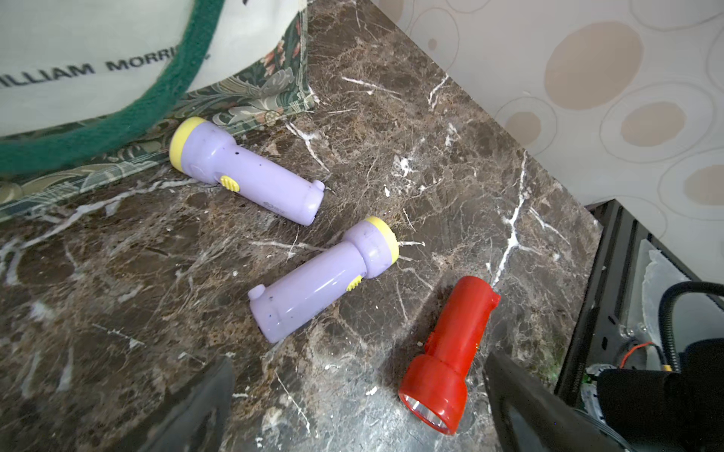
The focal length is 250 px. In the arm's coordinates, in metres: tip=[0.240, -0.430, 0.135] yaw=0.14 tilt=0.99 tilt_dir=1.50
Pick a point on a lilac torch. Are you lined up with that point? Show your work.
Lilac torch: pixel (324, 281)
Spot straight below the gripper: (311, 368)
Gap right in the picture ≈ -0.001 m
Gap up in the picture ≈ 0.054 m
Picture right, in the arm's axes = (cos(yaw), sin(yaw)) = (cos(0.14), sin(0.14)) = (0.990, 0.140)
Picture up, in the arm's axes = (-sin(yaw), cos(yaw)) = (-0.140, 0.990)
Move = gap right × picture right + gap up × picture up = -0.001 × (0.990, 0.140) + 0.054 × (-0.140, 0.990) = (-0.009, 0.053) m
Goal = tip + move = (0.240, -0.430) + (-0.009, 0.053) = (0.231, -0.377) m
Length of the move = √((-0.009)² + 0.053²) = 0.054 m
Lined up (within 0.02 m)? 0.054 ≥ 0.02, so no
